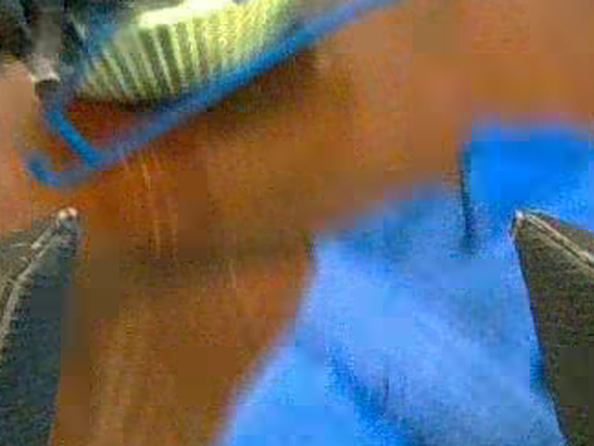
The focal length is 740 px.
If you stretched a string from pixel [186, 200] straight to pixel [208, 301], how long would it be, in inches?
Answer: 3.5 inches
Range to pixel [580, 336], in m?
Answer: 0.099 metres
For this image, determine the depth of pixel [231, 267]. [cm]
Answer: 45.0 centimetres
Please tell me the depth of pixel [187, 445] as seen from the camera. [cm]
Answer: 36.5 centimetres
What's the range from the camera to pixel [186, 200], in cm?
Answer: 49.5 centimetres
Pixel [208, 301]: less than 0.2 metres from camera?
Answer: no
